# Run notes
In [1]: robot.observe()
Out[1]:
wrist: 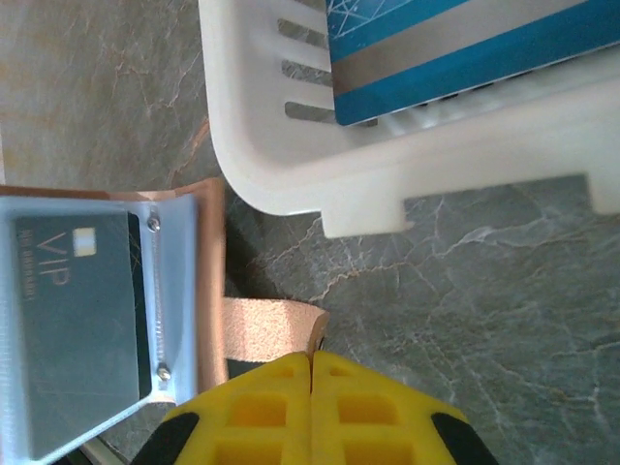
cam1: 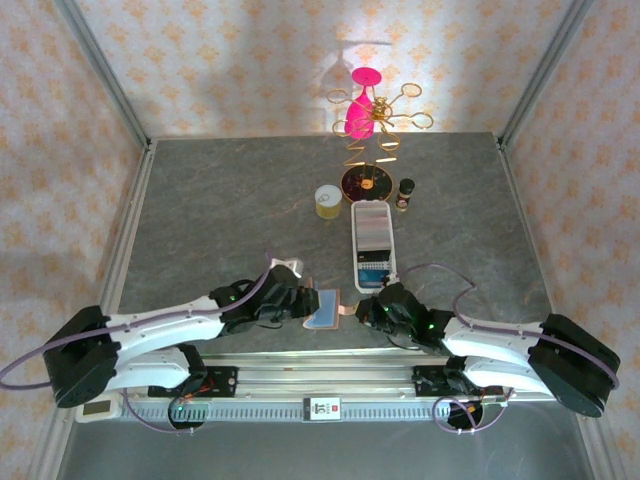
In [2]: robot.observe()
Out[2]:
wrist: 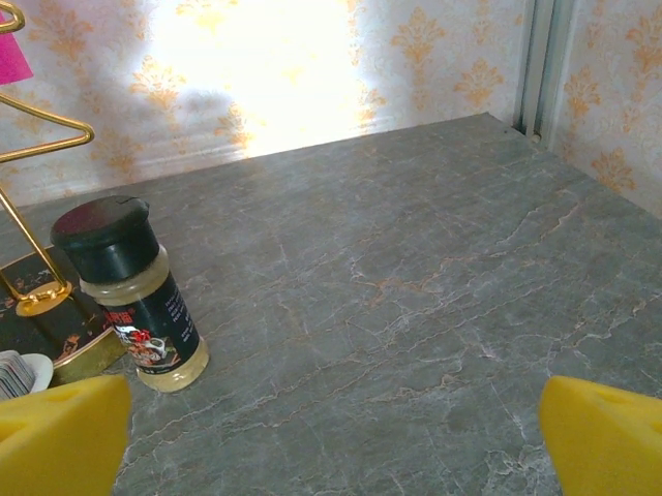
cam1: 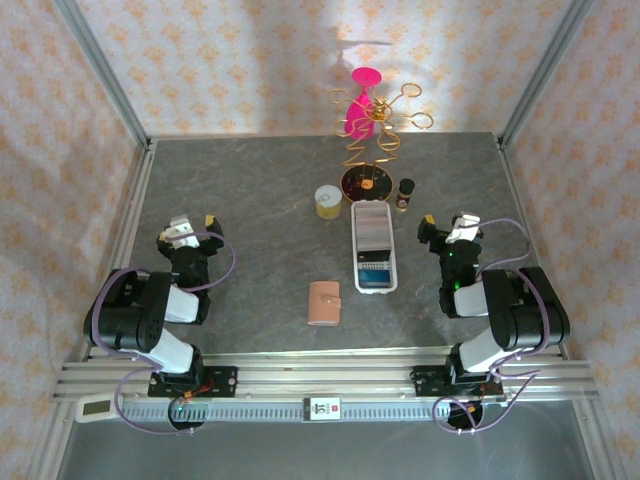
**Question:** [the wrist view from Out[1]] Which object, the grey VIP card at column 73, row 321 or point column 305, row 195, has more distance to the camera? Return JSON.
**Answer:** {"result": "grey VIP card at column 73, row 321"}

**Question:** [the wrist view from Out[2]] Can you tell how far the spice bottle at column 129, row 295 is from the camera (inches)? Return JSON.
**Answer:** {"result_in": 7.3}

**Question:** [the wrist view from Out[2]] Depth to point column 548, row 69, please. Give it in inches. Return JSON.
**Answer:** {"result_in": 17.8}

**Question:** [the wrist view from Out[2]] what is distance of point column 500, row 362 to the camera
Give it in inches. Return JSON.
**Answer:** {"result_in": 8.4}

